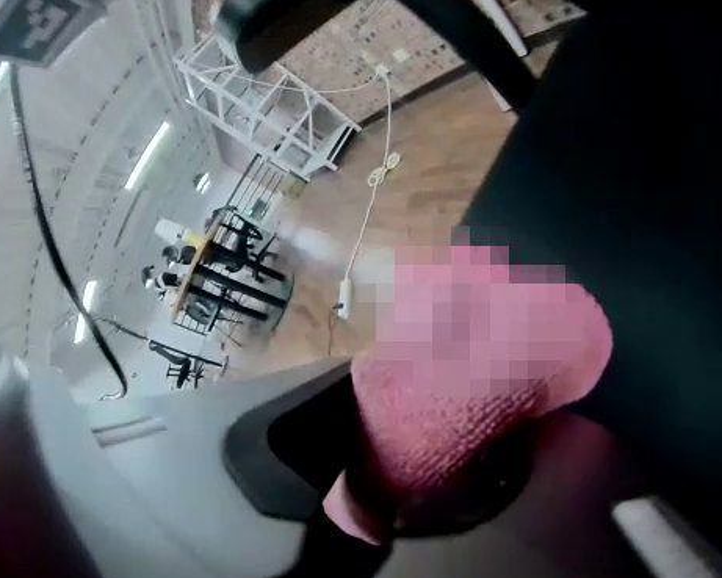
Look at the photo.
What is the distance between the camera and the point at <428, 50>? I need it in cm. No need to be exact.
I'd estimate 98 cm.
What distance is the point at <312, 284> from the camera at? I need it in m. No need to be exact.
Roughly 1.60 m.
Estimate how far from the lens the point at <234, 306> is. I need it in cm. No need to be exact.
The point at <234, 306> sits about 193 cm away.
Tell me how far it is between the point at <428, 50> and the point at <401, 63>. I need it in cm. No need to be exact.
Just about 25 cm.
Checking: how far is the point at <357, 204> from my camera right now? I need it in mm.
Somewhere near 1513 mm.
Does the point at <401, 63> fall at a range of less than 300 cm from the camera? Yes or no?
Yes
